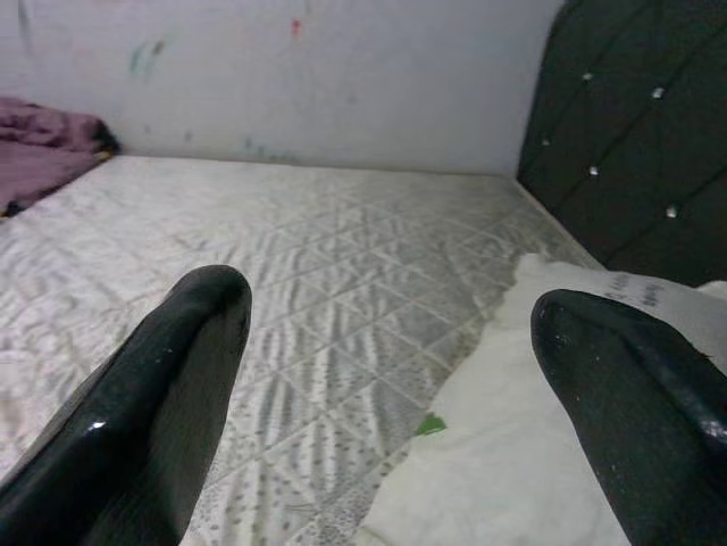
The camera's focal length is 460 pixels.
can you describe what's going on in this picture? two dark gripper fingers reach out over a bed with a pale, quilted-looking mattress or cover. there's a white pillow-like thing on the right with a small green bit by its edge, and a bunched purple cloth at the far left. behind it all are a marked-up pale wall and a dark headboard with shiny studs.
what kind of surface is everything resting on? a bed with a patterned, quilted top
Does the small green scrap seen at (431, 424) fall at a range of less than 19cm from the camera? nope
What's the camera's distance to pixel (92, 160)? roughly 126.9cm
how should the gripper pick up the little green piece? pinch it gently, it looks thin and light
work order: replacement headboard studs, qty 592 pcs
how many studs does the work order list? 592 pcs
